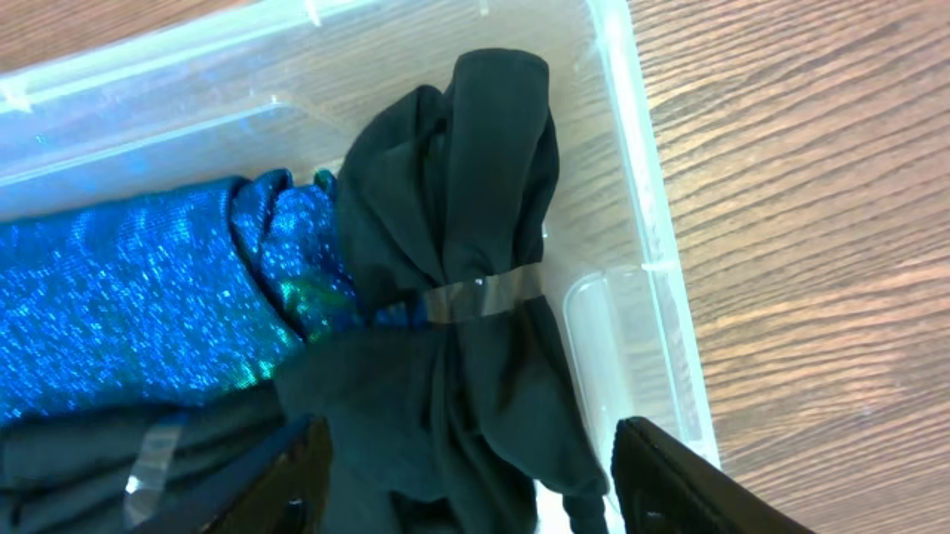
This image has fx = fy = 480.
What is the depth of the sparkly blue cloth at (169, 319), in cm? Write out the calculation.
Actual size ~ 9.3 cm
Opposite edges: (145, 196), (186, 404)
Apparent size = sqrt((186 - 145)**2 + (404 - 196)**2) = 212 px
Depth = focal length * actual size / apparent size = 480 * 9.3 / 212 = 21.1 cm
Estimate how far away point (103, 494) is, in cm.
19.2
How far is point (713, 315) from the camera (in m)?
0.258
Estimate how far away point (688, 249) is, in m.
0.255
